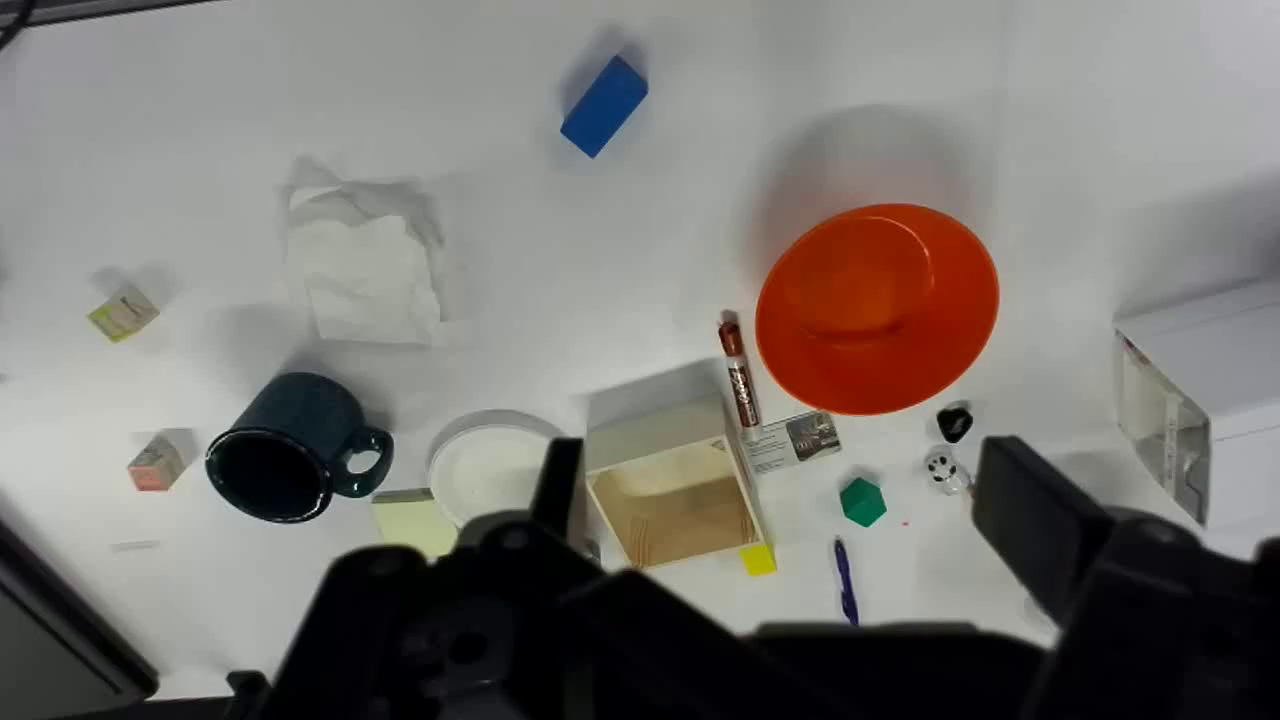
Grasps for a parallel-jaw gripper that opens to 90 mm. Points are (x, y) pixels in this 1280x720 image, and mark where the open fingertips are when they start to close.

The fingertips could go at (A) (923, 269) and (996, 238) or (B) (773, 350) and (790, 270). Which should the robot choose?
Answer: A

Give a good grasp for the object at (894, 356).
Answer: [[738, 326], [826, 296]]

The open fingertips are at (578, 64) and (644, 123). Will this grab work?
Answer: Yes

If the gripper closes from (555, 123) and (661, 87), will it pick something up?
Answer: Yes

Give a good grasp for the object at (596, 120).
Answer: [[576, 76], [635, 127]]

